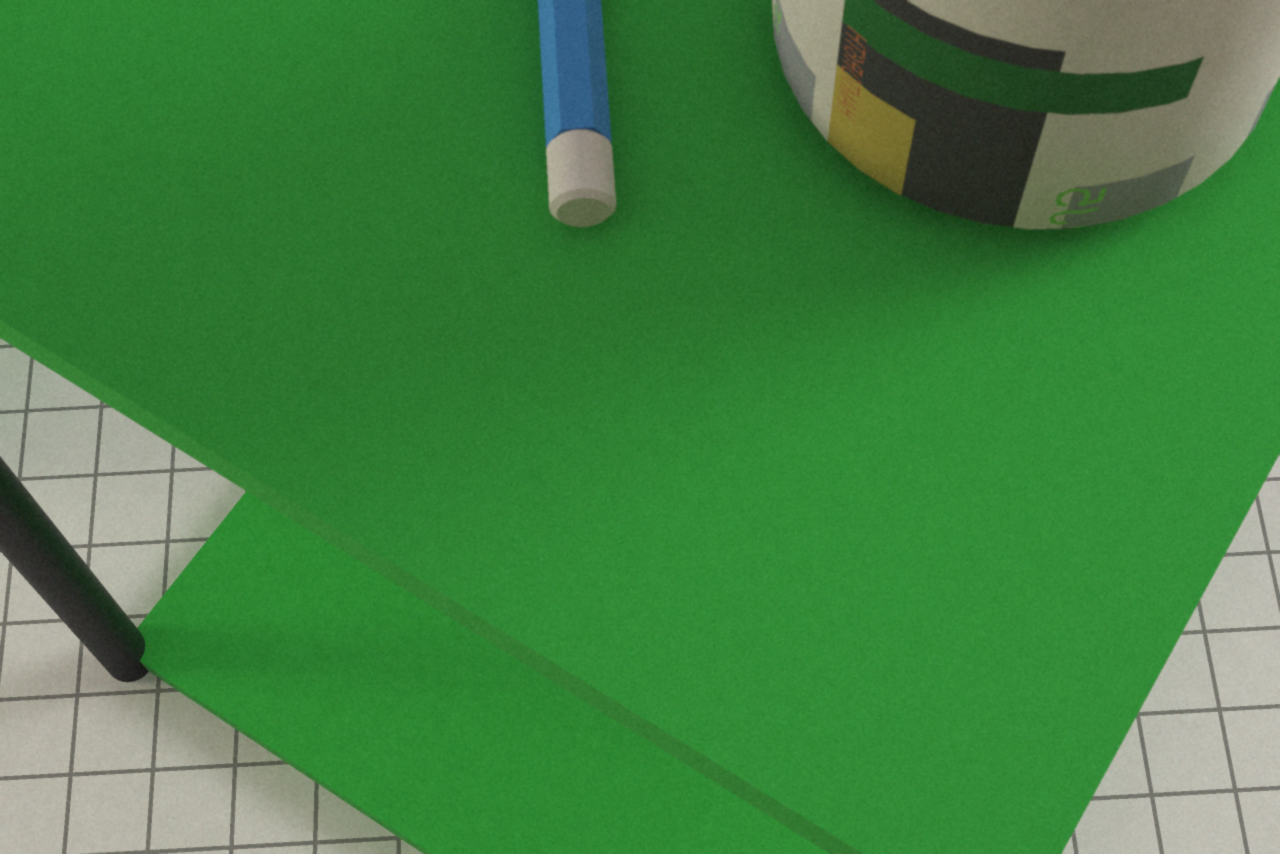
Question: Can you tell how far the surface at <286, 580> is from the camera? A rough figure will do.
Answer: about 0.54 meters

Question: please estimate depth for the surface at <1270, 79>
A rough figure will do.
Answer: about 0.27 meters

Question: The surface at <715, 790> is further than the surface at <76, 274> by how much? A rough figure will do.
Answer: about 0.23 meters

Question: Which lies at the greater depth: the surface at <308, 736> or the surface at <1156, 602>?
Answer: the surface at <308, 736>

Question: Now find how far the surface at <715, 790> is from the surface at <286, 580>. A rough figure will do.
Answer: about 0.14 meters

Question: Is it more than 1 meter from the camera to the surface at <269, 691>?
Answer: no

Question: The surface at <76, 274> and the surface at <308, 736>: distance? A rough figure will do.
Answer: about 0.26 meters

